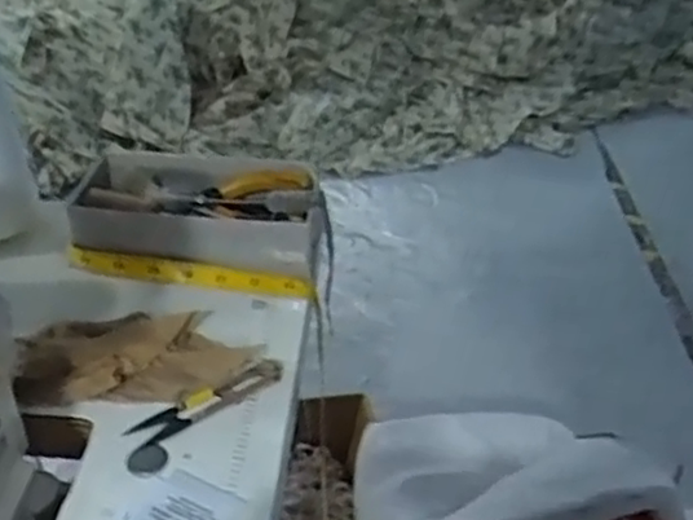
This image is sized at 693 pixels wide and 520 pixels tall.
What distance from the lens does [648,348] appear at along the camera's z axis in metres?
1.949

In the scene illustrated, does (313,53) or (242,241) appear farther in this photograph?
(313,53)

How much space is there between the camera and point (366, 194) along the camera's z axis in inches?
98.03

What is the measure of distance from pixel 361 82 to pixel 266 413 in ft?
7.836

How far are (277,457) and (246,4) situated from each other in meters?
2.323

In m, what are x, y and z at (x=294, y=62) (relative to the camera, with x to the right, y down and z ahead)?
(-0.167, -0.629, 2.744)

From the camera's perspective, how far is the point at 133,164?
704mm

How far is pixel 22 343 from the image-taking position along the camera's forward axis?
0.562 metres

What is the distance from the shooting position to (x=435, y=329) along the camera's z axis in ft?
6.586

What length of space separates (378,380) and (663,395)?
59.3cm

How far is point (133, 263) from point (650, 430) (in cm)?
124.6

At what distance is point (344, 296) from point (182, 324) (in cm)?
140.0

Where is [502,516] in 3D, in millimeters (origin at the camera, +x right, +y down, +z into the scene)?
(181, 299, 995)

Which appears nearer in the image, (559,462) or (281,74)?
(559,462)

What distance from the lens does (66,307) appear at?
2.061ft

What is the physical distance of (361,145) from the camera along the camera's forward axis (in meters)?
2.678

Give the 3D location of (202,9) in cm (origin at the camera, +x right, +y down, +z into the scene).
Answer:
(-43.4, -75.4, 260.1)

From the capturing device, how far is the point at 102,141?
7.965 feet

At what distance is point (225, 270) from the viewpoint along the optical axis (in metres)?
0.645

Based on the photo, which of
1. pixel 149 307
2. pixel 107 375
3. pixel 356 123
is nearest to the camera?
pixel 107 375

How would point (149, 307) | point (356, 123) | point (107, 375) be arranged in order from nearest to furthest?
point (107, 375) → point (149, 307) → point (356, 123)

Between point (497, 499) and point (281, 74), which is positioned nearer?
point (497, 499)

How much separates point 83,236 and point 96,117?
1.905 m
